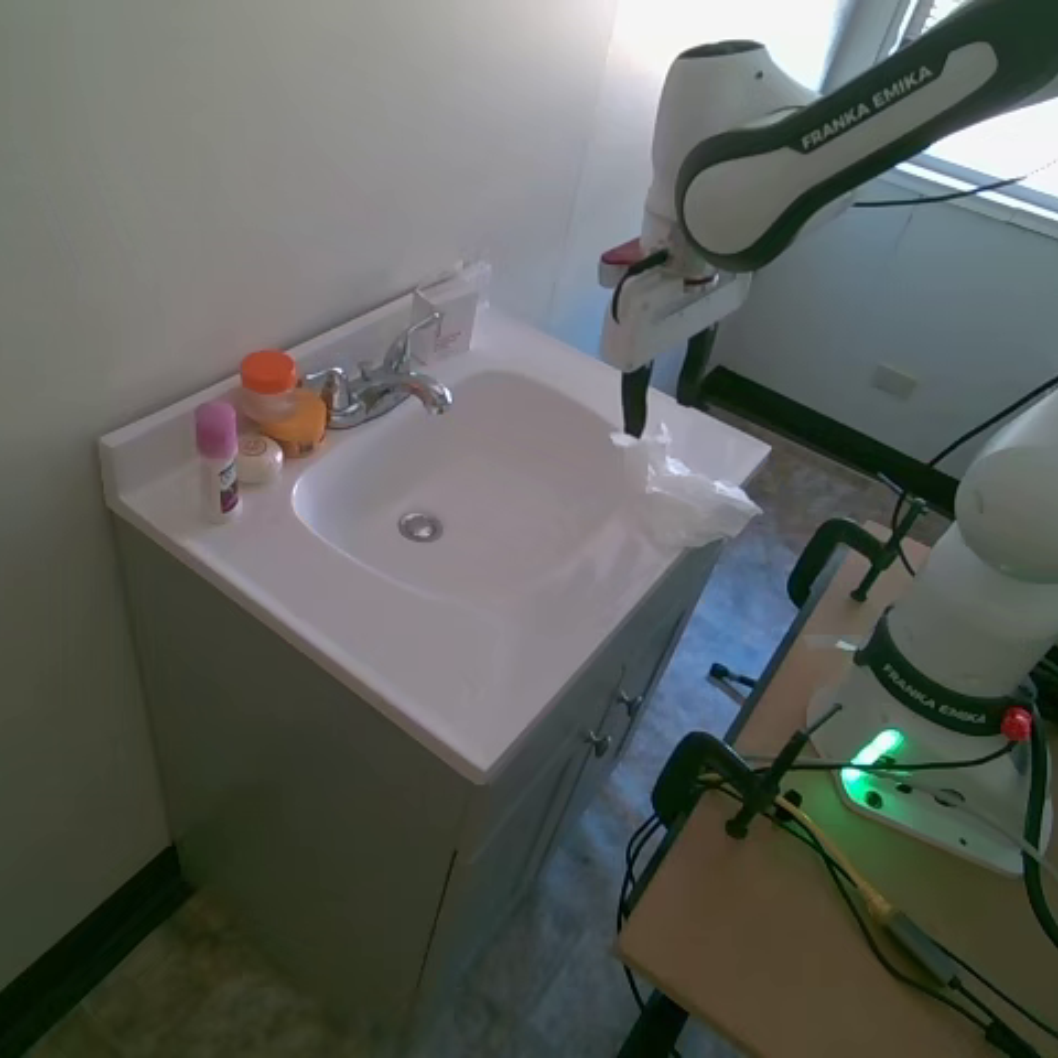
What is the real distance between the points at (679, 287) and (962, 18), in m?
0.306
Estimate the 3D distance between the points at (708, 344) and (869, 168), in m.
0.331
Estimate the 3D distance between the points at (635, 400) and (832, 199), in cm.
29.7
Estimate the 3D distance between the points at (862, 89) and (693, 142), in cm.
17.2
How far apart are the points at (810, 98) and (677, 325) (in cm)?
21.4
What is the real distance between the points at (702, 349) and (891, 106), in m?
0.356
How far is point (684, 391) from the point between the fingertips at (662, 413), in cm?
4.0
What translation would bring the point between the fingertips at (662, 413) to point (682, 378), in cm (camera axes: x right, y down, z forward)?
2.3, -3.9, 0.9
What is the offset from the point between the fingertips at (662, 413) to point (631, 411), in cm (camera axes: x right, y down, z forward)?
-4.1, 0.3, -4.1
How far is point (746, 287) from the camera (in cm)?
87.8
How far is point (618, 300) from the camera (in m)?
0.762
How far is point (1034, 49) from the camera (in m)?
0.498
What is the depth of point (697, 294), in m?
0.826
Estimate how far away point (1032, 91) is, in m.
0.517
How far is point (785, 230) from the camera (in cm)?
61.8
